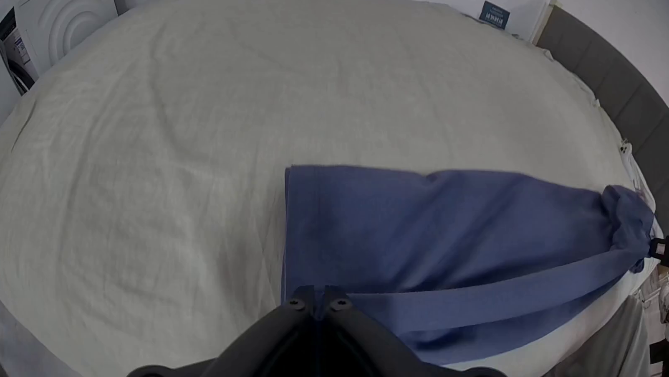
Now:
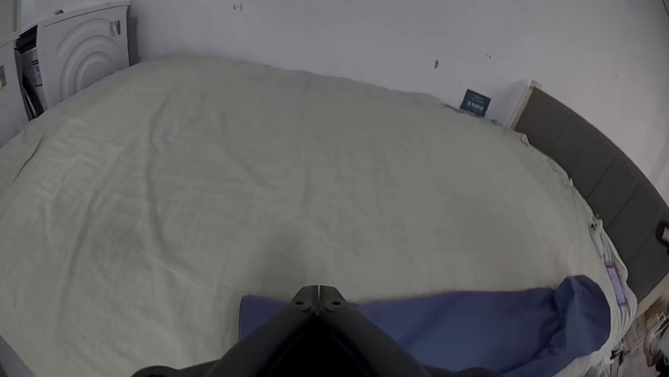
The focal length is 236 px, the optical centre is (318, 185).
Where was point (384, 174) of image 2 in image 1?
[420, 60]
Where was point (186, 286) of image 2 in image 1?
[208, 183]
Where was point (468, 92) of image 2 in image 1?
[486, 4]
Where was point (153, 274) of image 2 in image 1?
[165, 178]
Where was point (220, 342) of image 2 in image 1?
[260, 244]
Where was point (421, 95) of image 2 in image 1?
[437, 4]
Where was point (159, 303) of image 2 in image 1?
[174, 211]
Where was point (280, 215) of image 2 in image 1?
[315, 94]
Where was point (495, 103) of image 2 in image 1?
[515, 18]
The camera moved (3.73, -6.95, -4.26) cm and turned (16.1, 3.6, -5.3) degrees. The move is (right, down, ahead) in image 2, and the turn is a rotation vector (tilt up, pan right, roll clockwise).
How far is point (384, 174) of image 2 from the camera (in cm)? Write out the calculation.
In image 1: (420, 60)
Lens distortion: too large to triangulate
Estimated depth ≈ 43.1 cm
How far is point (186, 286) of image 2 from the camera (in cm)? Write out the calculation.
In image 1: (208, 183)
Lens distortion: too large to triangulate
Estimated depth ≈ 21.4 cm
